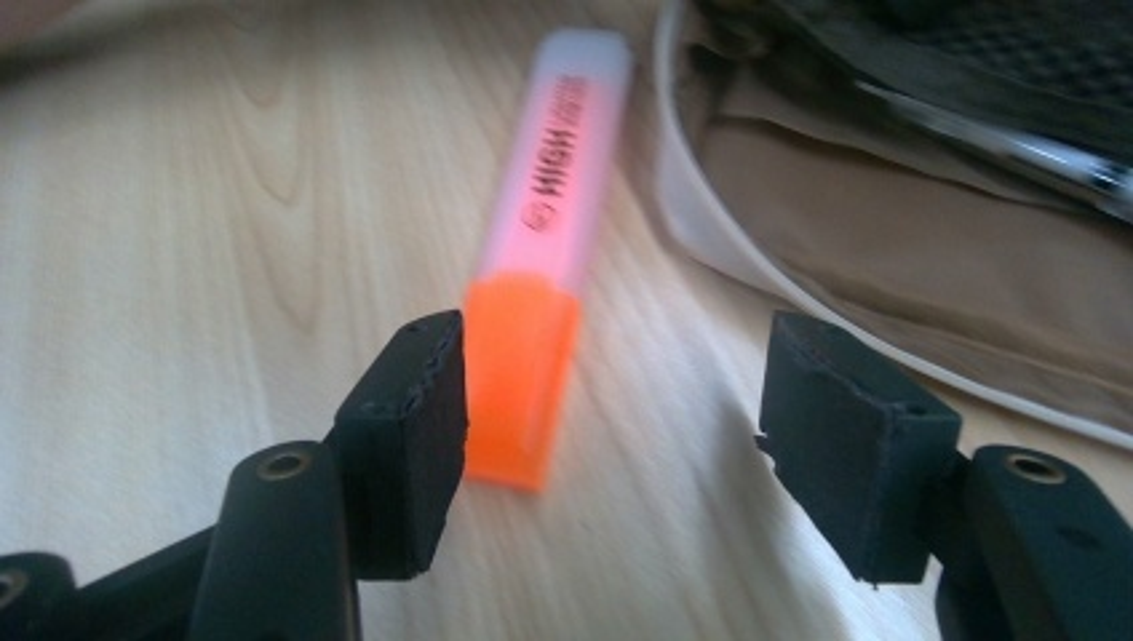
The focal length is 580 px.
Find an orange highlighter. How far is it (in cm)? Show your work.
Position in the image: (541, 255)
Edge pixels: (484, 244), (586, 265)
Size in the image = √((586 − 484)² + (265 − 244)²) = 104 px
True size ≈ 2.3 cm
Distance = focal length × true size ÷ size in the image = 580 × 2.3 ÷ 104 = 12.8 cm
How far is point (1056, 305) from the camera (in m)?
0.118
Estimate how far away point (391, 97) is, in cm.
16.8
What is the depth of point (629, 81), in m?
0.156
